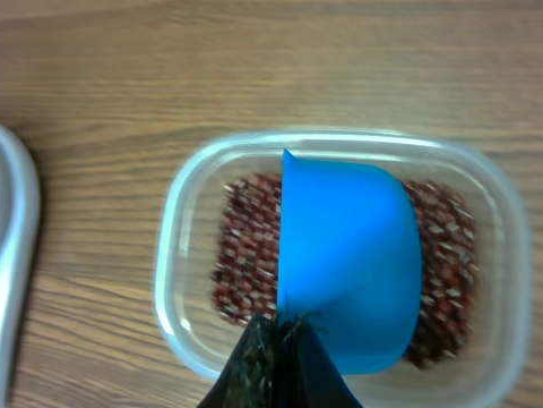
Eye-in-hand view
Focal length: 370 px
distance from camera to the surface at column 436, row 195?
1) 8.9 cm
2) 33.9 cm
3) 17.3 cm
3
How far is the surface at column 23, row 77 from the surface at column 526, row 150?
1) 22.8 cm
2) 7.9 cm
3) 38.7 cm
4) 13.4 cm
3
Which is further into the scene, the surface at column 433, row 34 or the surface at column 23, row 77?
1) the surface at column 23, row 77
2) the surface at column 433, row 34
1
